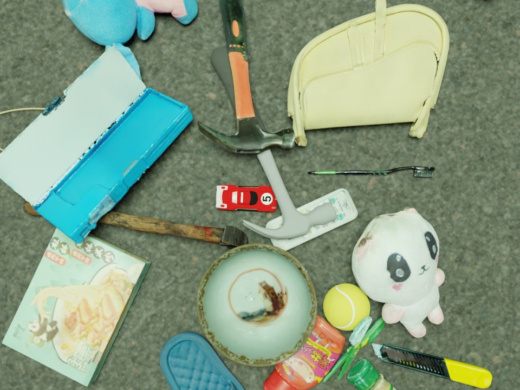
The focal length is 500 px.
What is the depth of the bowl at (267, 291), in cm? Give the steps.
Opposite edges: (257, 243), (257, 366)
Actual span across the view ≈ 17.2 cm
Span in the image = 366 − 243 = 123 px
Depth = focal length × actual span / span in the image = 500 × 17.2 / 123 = 69.9 cm
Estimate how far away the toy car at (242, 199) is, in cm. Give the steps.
Opposite edges: (215, 198), (276, 200)
Actual span across the view ≈ 9.1 cm
Span in the image = √((276 − 215)² + (200 − 198)²) = 61 px
Depth = focal length × actual span / span in the image = 500 × 9.1 / 61 = 74.6 cm
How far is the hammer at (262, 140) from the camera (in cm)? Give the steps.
Opposite edges: (212, 52), (305, 234)
Actual span across the view ≈ 29.9 cm
Span in the image = √((305 − 212)² + (234 − 52)²) = 204 px
Depth = focal length × actual span / span in the image = 500 × 29.9 / 204 = 73.3 cm
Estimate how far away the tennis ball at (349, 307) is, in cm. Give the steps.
Opposite edges: (346, 283), (346, 331)
Actual span across the view ≈ 6.8 cm
Span in the image = 331 − 283 = 48 px
Depth = focal length × actual span / span in the image = 500 × 6.8 / 48 = 70.8 cm
